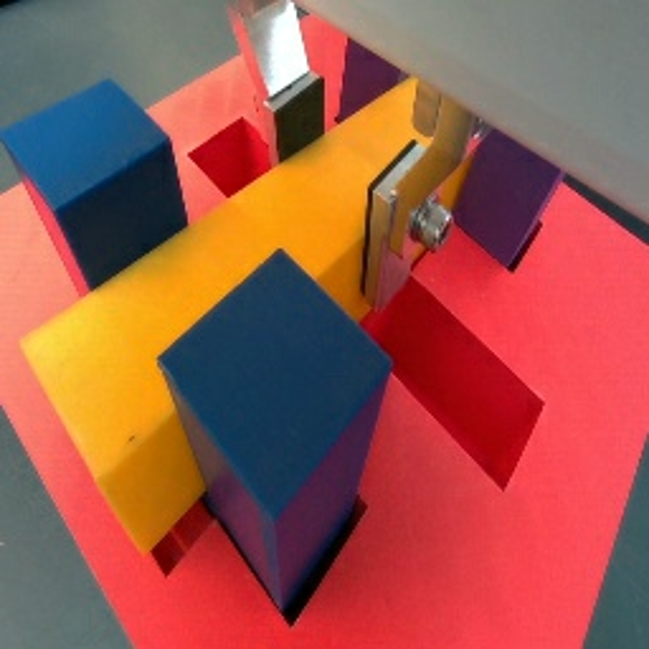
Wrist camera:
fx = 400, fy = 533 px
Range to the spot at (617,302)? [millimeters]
approximately 167 mm
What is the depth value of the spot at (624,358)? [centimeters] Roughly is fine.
approximately 16 cm
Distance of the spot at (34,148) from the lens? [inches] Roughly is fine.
approximately 4 in
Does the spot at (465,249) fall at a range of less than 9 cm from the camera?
no
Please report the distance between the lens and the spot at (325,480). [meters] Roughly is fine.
approximately 0.07 m
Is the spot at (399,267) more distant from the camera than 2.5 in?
yes
